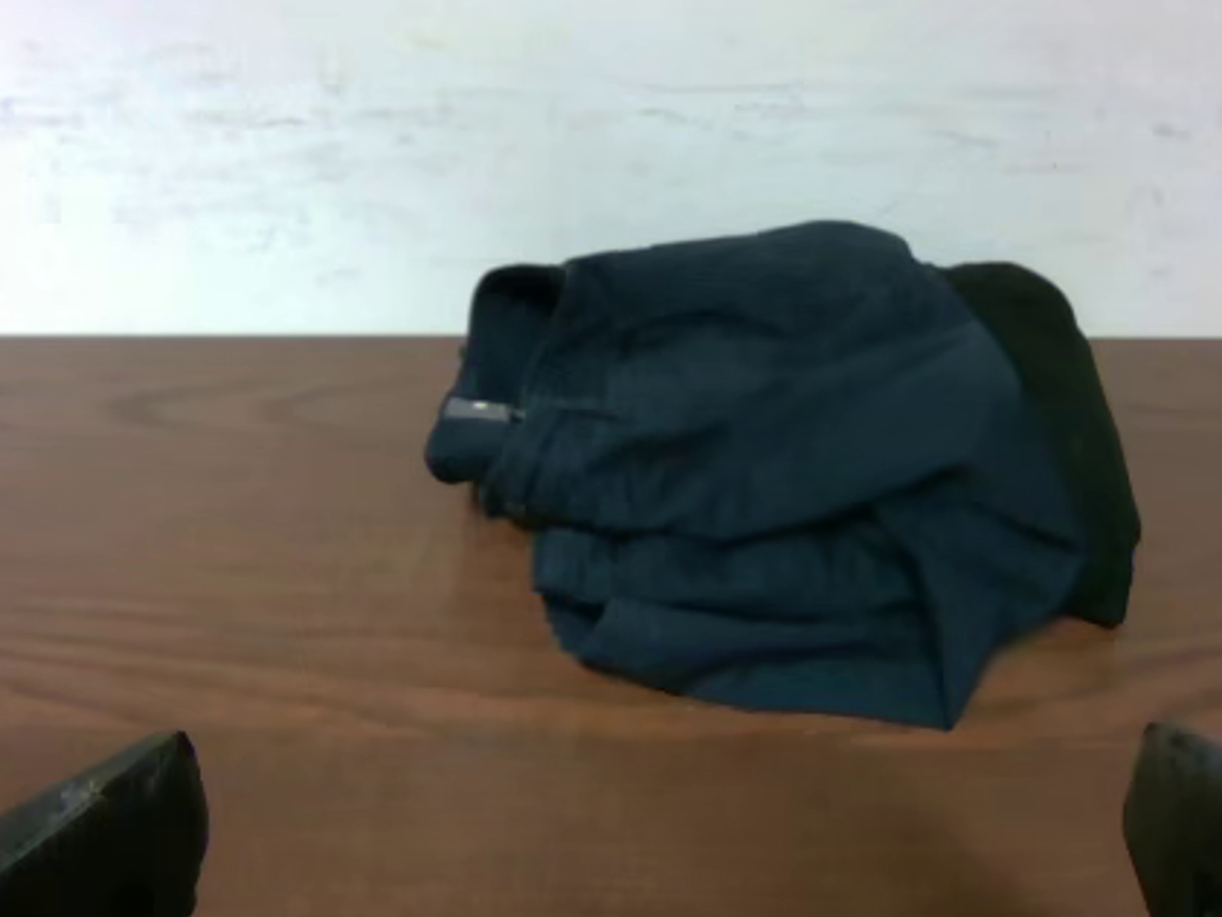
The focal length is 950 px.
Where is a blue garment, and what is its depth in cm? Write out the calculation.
Location: (738, 410)
Edge pixels: (432, 429), (1065, 492)
Apparent size = √((1065 - 432)² + (492 - 429)²) = 636 px
Physical size ≈ 25.7 cm
Depth = focal length × physical size / apparent size = 950 × 25.7 / 636 = 38.4 cm
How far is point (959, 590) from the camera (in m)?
0.346
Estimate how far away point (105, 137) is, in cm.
58.1
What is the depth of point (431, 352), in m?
0.613
